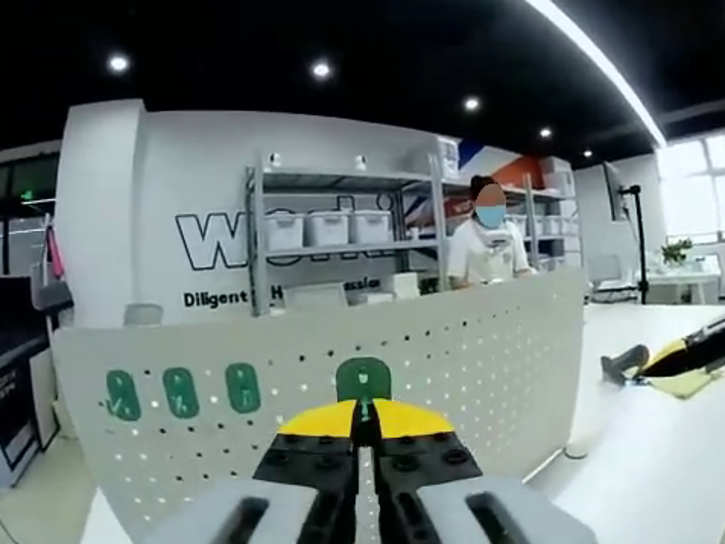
Answer this for the image: the spot at pixel (x=490, y=439) closer to the camera than the spot at pixel (x=558, y=142)? Write 1 for yes and 0 for no.
Answer:
1
Where along the depth axis is the spot at pixel (x=452, y=400), counting from the camera (feet)? Tell me briefly.
Answer:
1.1ft.
Please report the distance between the lens and the spot at pixel (x=576, y=140). (Unit: feet) Answer in a sentence.
Answer:
It's roughly 13.3ft from the lens.
How far is it from the spot at pixel (x=576, y=140) over to the spot at pixel (x=246, y=189) (feet)? Tell me briefly.
Answer:
~16.1ft
How much distance separates the camera from the spot at pixel (x=246, y=189) (feet)? Tell me briefly.
Answer:
Roughly 8.2ft.
